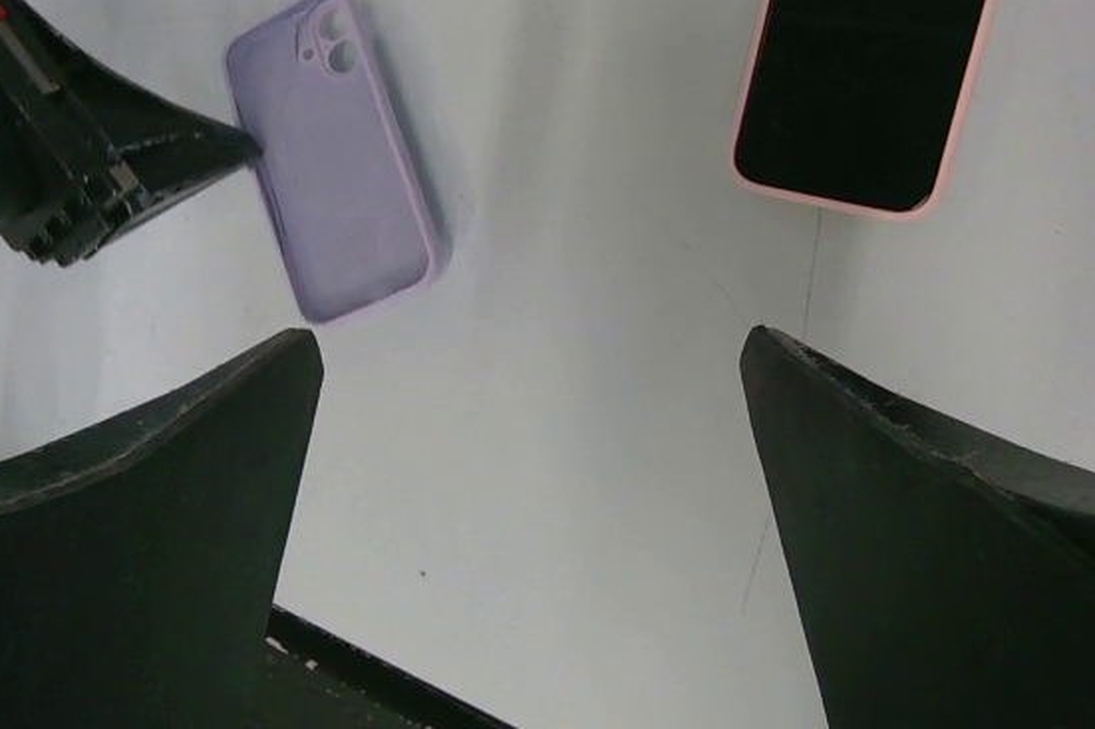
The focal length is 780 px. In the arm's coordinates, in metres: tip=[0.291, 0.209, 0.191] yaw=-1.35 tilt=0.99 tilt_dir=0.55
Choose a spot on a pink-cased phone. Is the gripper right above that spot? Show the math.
Pink-cased phone: pixel (984, 28)
Where the gripper would land: (737, 308)
Gap right in the picture ≈ 0.087 m
Gap up in the picture ≈ 0.093 m
Picture right, in the arm's axes = (cos(yaw), sin(yaw)) = (cos(-1.35), sin(-1.35)) = (0.219, -0.976)
Picture up, in the arm's axes = (-sin(yaw), cos(yaw)) = (0.976, 0.219)
Move = gap right · picture right + gap up · picture up = 0.087 · (0.219, -0.976) + 0.093 · (0.976, 0.219) = (0.110, -0.065) m
New position = tip + move = (0.291, 0.209) + (0.110, -0.065) = (0.401, 0.144) m
Distance to move = √(0.110² + (-0.065)²) = 0.128 m
Lined up (within 0.02 m)? 0.128 ≥ 0.02, so no
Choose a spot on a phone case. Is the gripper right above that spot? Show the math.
Phone case: pixel (352, 221)
Where the gripper would land: (737, 308)
Gap right in the picture ≈ -0.182 m
Gap up in the picture ≈ 0.041 m
Picture right, in the arm's axes = (cos(yaw), sin(yaw)) = (cos(-1.35), sin(-1.35)) = (0.219, -0.976)
Picture up, in the arm's axes = (-sin(yaw), cos(yaw)) = (0.976, 0.219)
Move = gap right · picture right + gap up · picture up = -0.182 · (0.219, -0.976) + 0.041 · (0.976, 0.219) = (0.000, 0.187) m
New position = tip + move = (0.291, 0.209) + (0.000, 0.187) = (0.291, 0.396) m
Distance to move = √(0.000² + 0.187²) = 0.187 m
Lined up (within 0.02 m)? 0.187 ≥ 0.02, so no
